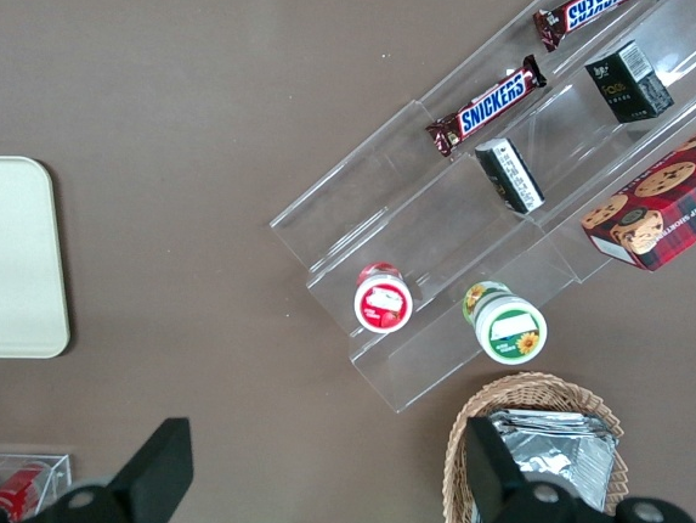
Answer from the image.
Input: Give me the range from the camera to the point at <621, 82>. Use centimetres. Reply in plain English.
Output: Looking through the camera, the point at <621, 82> is about 41.4cm away.
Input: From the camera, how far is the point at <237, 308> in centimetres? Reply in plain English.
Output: The depth of the point at <237, 308> is 62.3cm.
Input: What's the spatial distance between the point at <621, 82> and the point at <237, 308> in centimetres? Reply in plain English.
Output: Between the point at <621, 82> and the point at <237, 308>, the distance is 48.4cm.
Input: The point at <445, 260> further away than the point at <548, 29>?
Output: yes
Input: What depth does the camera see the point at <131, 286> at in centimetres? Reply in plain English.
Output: The camera depth at the point at <131, 286> is 62.0cm.
